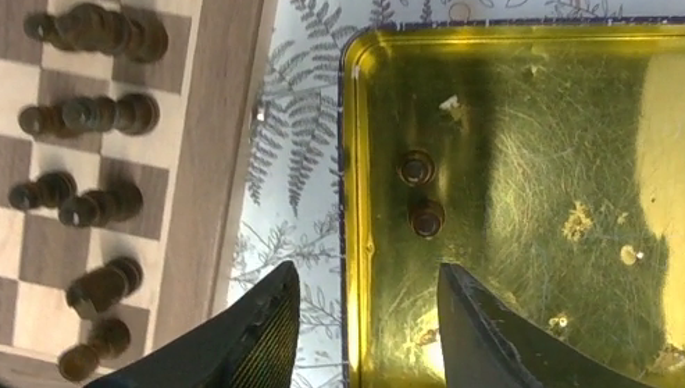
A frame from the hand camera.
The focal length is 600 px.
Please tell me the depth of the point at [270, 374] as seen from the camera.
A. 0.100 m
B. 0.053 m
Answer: A
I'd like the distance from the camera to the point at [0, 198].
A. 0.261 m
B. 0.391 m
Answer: A
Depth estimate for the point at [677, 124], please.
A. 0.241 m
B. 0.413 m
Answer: A
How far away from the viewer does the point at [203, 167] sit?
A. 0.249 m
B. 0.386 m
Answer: A
